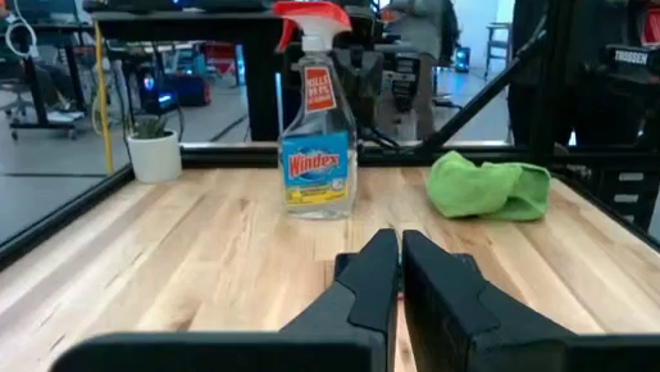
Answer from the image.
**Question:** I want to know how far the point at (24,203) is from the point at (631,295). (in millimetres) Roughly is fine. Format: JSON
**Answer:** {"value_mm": 2945}

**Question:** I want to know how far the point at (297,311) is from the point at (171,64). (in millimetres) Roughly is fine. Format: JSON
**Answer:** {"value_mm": 5120}

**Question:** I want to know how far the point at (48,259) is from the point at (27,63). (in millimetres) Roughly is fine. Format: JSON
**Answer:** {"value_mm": 4112}

